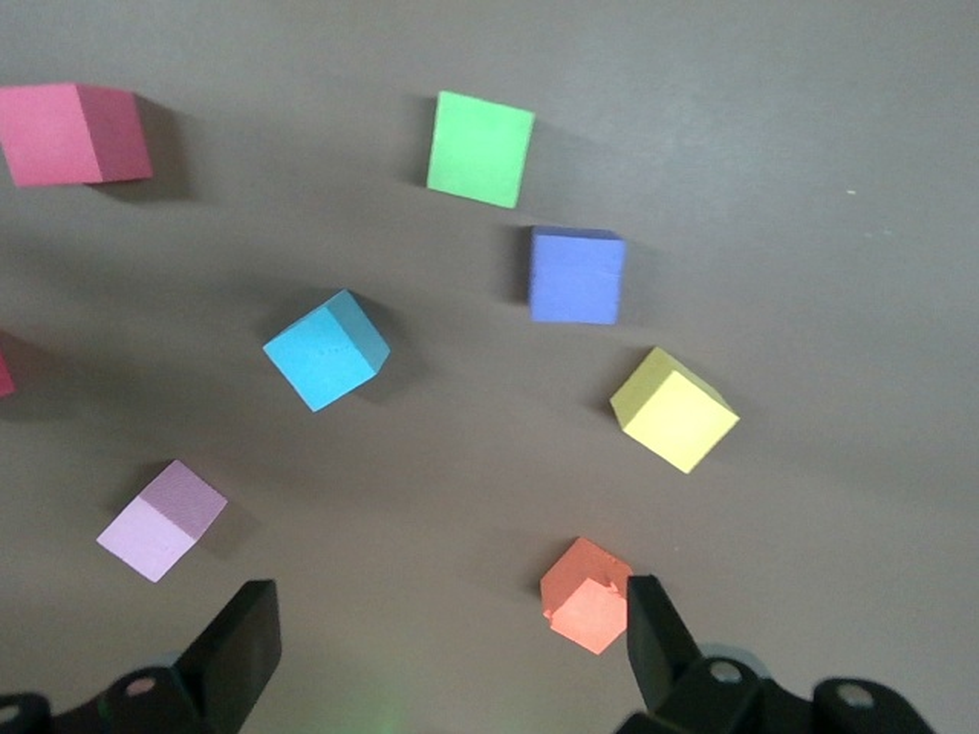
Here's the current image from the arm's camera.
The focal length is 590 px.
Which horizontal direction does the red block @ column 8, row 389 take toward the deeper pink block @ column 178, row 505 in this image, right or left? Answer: right
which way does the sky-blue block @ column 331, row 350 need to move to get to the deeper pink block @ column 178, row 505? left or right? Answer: left
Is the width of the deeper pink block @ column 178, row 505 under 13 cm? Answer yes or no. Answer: yes
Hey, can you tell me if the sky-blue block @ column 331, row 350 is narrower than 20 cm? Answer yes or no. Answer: yes
